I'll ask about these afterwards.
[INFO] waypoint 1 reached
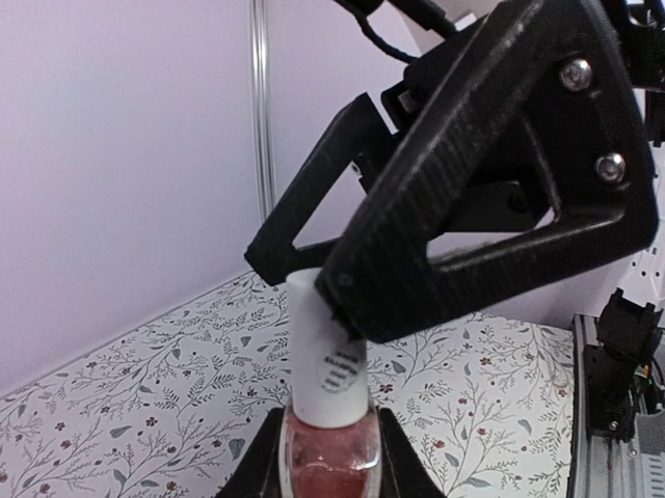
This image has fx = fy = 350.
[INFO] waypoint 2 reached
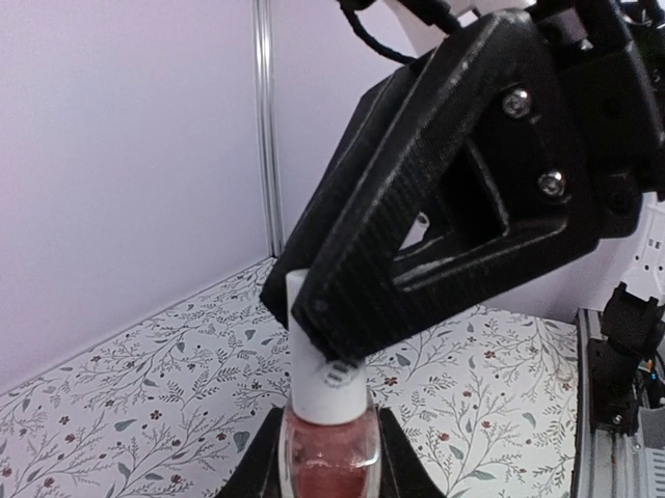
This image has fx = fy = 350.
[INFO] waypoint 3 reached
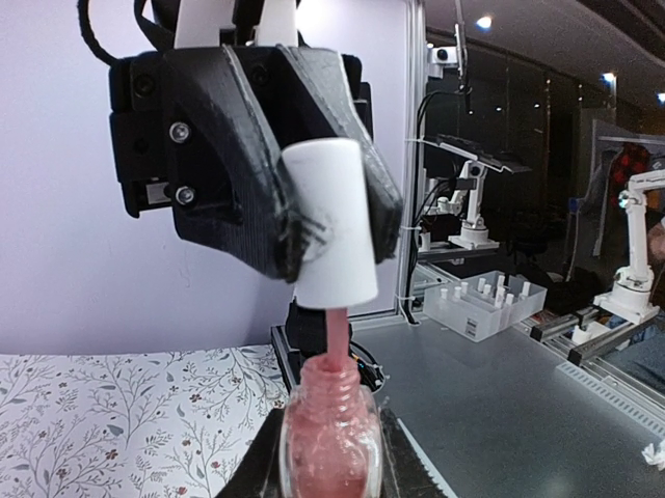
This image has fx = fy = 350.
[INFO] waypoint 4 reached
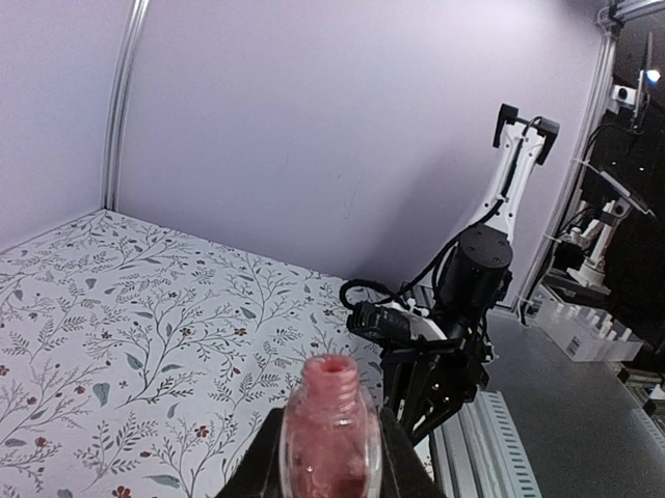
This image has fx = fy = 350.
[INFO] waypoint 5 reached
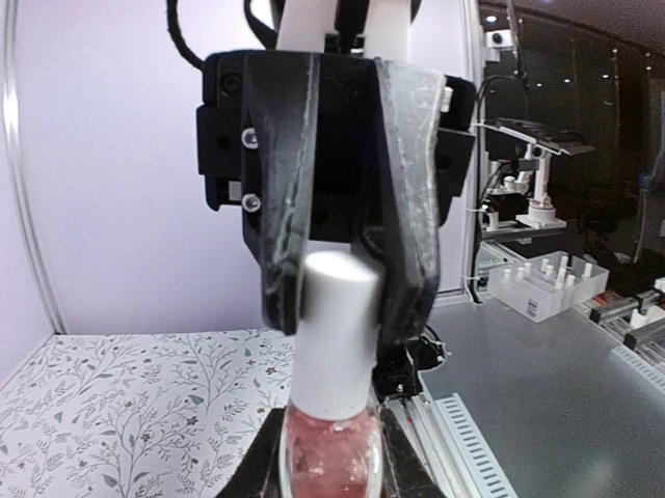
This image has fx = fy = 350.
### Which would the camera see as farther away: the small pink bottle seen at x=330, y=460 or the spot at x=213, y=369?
the spot at x=213, y=369

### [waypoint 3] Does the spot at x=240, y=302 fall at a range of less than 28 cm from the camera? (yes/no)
no

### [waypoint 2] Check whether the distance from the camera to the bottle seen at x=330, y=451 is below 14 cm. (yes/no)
yes

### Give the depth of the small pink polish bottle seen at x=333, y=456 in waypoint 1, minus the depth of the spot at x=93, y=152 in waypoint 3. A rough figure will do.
-46 cm

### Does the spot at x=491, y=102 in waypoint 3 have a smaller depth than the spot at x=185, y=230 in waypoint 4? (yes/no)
no

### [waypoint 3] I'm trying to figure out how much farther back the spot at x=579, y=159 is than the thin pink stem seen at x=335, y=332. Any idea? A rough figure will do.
333 cm

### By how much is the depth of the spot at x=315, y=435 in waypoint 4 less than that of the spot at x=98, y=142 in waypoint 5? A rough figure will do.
54 cm

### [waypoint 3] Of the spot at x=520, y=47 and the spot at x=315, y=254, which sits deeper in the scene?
the spot at x=520, y=47

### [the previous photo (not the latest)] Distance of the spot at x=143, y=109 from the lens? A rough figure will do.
69 cm

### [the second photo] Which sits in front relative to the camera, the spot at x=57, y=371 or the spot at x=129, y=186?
the spot at x=57, y=371

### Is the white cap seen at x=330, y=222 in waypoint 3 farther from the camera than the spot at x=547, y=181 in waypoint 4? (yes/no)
no

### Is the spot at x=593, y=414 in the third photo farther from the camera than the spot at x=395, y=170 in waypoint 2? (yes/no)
yes

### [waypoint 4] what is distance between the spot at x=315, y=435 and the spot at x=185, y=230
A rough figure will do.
77 cm

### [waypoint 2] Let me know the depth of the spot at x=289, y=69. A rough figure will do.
75 cm

